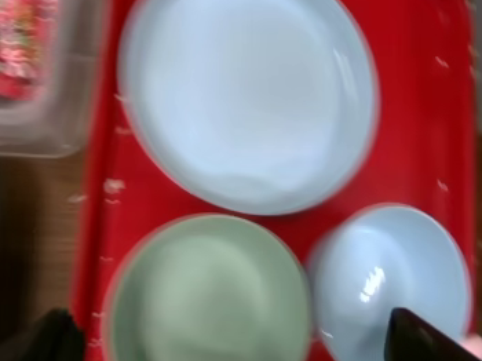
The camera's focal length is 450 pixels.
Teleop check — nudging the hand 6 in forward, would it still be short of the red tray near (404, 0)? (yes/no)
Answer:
yes
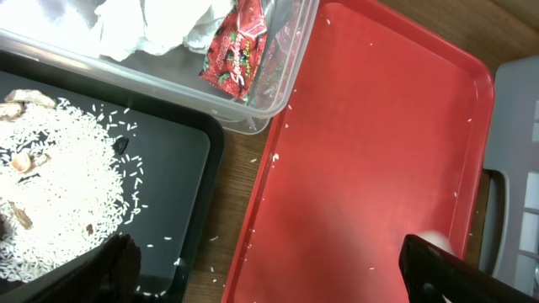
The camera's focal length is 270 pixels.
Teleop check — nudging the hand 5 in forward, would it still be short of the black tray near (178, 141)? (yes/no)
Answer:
yes
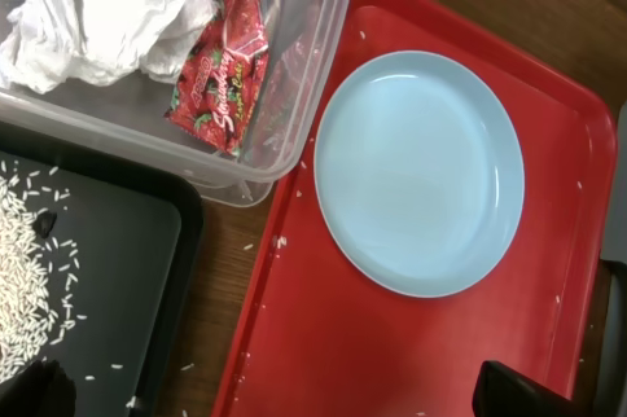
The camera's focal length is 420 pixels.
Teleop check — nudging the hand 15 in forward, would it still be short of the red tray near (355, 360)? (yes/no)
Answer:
no
